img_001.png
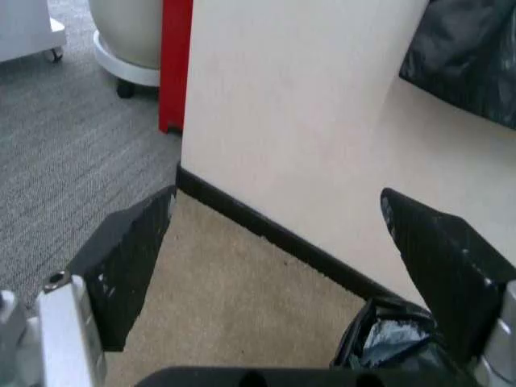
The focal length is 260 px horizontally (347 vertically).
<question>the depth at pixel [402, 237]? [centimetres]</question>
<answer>10.5cm</answer>
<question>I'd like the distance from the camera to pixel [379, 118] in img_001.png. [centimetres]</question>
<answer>49.5cm</answer>
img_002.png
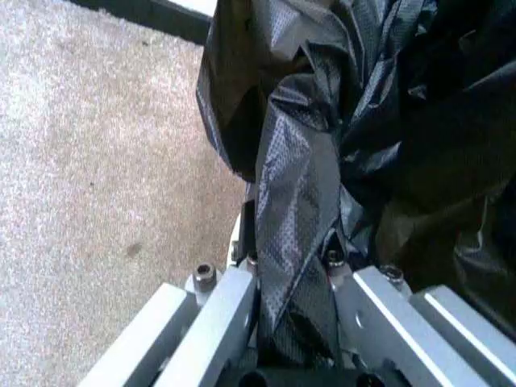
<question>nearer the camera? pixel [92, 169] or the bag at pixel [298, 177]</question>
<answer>The bag at pixel [298, 177]</answer>
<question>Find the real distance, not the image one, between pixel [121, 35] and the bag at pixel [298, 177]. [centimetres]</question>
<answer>48.2cm</answer>
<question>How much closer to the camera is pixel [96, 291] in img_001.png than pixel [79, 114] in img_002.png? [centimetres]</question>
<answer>31.4cm</answer>
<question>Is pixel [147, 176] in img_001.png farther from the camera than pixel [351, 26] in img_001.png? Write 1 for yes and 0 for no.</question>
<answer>1</answer>
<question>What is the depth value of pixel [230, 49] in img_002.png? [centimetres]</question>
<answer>12.8cm</answer>
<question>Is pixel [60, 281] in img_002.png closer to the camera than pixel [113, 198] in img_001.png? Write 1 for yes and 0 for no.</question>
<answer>1</answer>
